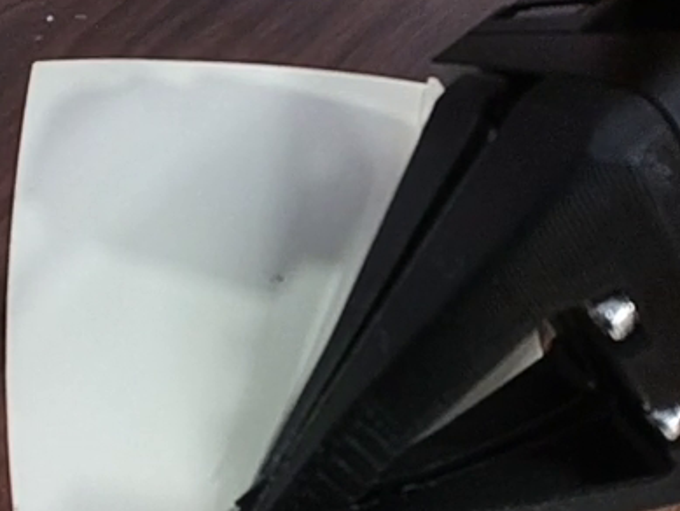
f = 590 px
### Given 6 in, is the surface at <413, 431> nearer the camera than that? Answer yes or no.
yes

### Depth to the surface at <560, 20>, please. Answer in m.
0.08 m.

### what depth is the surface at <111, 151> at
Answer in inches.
It's 4 in away.

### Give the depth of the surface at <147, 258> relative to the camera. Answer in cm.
It's 11 cm away.

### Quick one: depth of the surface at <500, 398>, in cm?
Its depth is about 10 cm.

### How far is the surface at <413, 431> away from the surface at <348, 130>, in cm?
Just about 8 cm.

